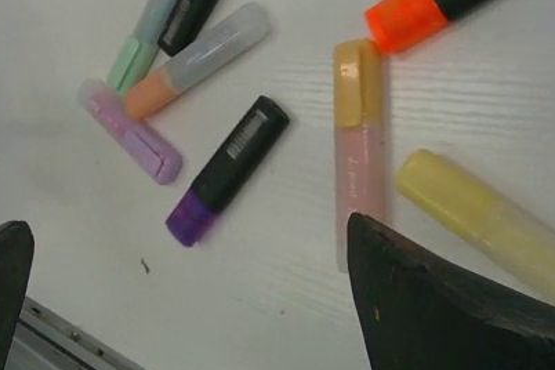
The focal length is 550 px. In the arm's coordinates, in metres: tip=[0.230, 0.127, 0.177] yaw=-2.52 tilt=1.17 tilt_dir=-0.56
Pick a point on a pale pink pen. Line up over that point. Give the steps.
Pale pink pen: at (356, 195)
Going straight down, the gripper lands at: (408, 229)
Gap right in the image: about -0.021 m
Gap up in the image: about 0.017 m
Image right, in the arm's axes = (cos(yaw), sin(yaw)) = (cos(-2.52), sin(-2.52)) = (-0.813, -0.582)
Image up, in the arm's axes = (-sin(yaw), cos(yaw)) = (0.582, -0.813)
Move = gap right * image right + gap up * image up = -0.021 * (-0.813, -0.582) + 0.017 * (0.582, -0.813) = (0.027, -0.002) m
Goal = tip + move = (0.230, 0.127) + (0.027, -0.002) = (0.257, 0.125) m
Length of the move = sqrt(0.027^2 + (-0.002)^2) = 0.027 m
Lined up to begin with (within 0.02 m)? 0.027 >= 0.02, so no
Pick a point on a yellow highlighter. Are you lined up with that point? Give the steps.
Yellow highlighter: at (508, 236)
Going straight down, the gripper lands at: (408, 229)
Gap right in the image: about 0.046 m
Gap up in the image: about -0.004 m
Image right, in the arm's axes = (cos(yaw), sin(yaw)) = (cos(-2.52), sin(-2.52)) = (-0.813, -0.582)
Image up, in the arm's axes = (-sin(yaw), cos(yaw)) = (0.582, -0.813)
Move = gap right * image right + gap up * image up = 0.046 * (-0.813, -0.582) + (-0.004) * (0.582, -0.813) = (-0.040, -0.024) m
Goal = tip + move = (0.230, 0.127) + (-0.040, -0.024) = (0.190, 0.103) m
Length of the move = sqrt((-0.040)^2 + (-0.024)^2) = 0.047 m
Lined up (within 0.02 m)? 0.047 >= 0.02, so no
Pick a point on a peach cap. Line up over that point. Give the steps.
Peach cap: at (358, 82)
Going straight down, the gripper lands at: (408, 229)
Gap right in the image: about -0.013 m
Gap up in the image: about 0.072 m
Image right, in the arm's axes = (cos(yaw), sin(yaw)) = (cos(-2.52), sin(-2.52)) = (-0.813, -0.582)
Image up, in the arm's axes = (-sin(yaw), cos(yaw)) = (0.582, -0.813)
Move = gap right * image right + gap up * image up = -0.013 * (-0.813, -0.582) + 0.072 * (0.582, -0.813) = (0.052, -0.051) m
Goal = tip + move = (0.230, 0.127) + (0.052, -0.051) = (0.282, 0.076) m
Length of the move = sqrt(0.052^2 + (-0.051)^2) = 0.073 m
Lined up to begin with (within 0.02 m)? 0.073 >= 0.02, so no
